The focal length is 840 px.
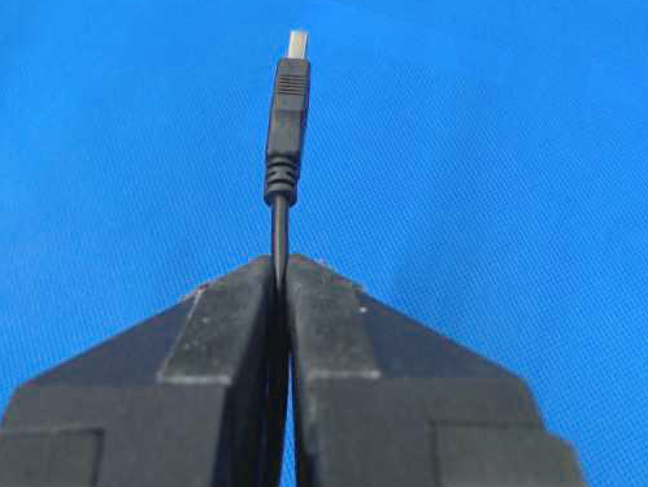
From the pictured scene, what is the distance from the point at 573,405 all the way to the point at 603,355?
18 mm

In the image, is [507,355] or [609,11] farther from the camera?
[609,11]

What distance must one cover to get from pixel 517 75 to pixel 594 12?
0.042 m

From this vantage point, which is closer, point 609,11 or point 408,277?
point 408,277

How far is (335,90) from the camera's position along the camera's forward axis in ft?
0.900

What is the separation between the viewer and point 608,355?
0.231 m

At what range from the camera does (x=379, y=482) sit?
7.8 centimetres

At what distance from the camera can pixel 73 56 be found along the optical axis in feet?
0.904

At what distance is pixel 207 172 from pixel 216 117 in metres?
0.021

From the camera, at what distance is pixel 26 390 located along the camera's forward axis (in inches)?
3.55

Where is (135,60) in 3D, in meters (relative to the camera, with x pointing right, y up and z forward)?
(-0.062, 0.061, 0.276)

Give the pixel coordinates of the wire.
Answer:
(281, 229)

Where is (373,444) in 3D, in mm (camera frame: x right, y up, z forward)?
(5, -19, 81)

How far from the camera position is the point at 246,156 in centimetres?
25.9

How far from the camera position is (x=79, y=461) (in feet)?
0.255

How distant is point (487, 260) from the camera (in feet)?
0.802

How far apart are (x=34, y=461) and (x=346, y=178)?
18.7 centimetres

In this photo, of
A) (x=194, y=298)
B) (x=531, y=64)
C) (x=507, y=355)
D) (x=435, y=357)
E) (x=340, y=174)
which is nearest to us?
(x=435, y=357)
